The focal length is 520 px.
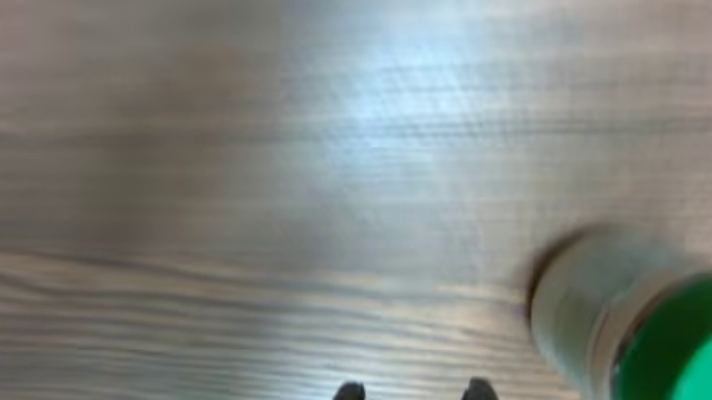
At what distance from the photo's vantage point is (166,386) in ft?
0.644

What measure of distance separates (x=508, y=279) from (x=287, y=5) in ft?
0.434

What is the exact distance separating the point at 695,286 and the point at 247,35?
161mm

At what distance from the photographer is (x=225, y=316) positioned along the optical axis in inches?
7.65

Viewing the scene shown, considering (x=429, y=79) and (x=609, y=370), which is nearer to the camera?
(x=609, y=370)

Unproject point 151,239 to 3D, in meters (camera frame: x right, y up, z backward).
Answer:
(-0.073, -0.014, -0.186)

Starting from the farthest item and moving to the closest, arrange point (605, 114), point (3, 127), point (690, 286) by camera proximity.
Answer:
point (605, 114) → point (3, 127) → point (690, 286)

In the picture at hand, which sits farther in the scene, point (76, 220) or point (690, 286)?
point (76, 220)

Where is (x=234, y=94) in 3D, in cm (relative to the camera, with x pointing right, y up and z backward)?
(-4.1, 3.6, -18.1)

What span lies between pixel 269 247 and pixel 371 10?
92mm

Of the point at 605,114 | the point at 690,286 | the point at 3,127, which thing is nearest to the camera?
the point at 690,286

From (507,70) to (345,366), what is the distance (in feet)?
0.427

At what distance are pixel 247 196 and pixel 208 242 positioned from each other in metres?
0.022

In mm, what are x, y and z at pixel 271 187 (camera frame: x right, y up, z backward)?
(-30, 4, -188)

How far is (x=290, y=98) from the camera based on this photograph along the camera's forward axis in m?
0.184

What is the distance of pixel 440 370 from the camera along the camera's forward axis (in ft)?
0.685

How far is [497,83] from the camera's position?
7.52 inches

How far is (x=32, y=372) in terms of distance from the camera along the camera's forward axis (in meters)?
0.189

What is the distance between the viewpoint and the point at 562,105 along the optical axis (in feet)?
0.641

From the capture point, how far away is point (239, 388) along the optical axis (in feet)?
0.656

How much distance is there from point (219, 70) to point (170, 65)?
0.016m

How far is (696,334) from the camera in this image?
0.423 feet

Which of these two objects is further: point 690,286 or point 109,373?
point 109,373
